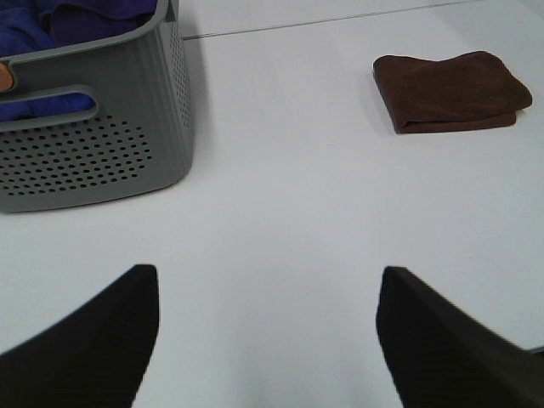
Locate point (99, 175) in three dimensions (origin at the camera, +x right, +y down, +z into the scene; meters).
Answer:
(-0.175, -0.010, 0.431)

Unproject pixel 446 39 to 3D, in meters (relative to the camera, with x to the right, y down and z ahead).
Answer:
(0.275, -0.227, 0.660)

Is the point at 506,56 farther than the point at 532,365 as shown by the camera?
Yes

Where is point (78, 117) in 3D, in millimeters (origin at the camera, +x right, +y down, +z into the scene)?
(-166, -59, 366)

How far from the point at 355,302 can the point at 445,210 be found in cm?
14.9

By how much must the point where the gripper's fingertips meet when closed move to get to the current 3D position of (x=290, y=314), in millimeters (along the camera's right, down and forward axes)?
(18, 83, 254)

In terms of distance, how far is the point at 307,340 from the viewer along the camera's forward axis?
0.358 m

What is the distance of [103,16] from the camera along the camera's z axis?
52.5 cm

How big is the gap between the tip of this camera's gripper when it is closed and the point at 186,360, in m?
0.266

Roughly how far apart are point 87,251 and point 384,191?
319 mm

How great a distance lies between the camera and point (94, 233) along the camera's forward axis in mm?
439

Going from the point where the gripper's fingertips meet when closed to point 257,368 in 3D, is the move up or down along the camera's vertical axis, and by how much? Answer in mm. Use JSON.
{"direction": "down", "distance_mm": 118}

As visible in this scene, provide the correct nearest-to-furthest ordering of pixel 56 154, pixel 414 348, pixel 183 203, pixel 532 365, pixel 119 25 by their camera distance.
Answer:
pixel 532 365, pixel 414 348, pixel 56 154, pixel 183 203, pixel 119 25

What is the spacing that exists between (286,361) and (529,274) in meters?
0.240

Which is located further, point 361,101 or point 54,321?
point 361,101

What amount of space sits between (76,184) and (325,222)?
25.8cm

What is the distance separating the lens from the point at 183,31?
70.6 cm

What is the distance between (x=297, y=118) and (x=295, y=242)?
194 mm

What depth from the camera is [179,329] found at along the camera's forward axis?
0.368 m

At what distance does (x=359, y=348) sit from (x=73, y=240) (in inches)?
11.77

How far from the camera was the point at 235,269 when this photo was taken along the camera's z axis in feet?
1.330

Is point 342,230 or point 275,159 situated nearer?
point 342,230

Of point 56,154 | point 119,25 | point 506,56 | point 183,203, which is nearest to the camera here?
point 56,154

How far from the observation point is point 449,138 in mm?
514

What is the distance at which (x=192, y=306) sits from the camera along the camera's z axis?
382 mm

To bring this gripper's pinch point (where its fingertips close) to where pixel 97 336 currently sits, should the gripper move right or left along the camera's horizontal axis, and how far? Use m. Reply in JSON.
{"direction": "left", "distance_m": 0.033}

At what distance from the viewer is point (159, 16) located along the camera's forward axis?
0.356 meters
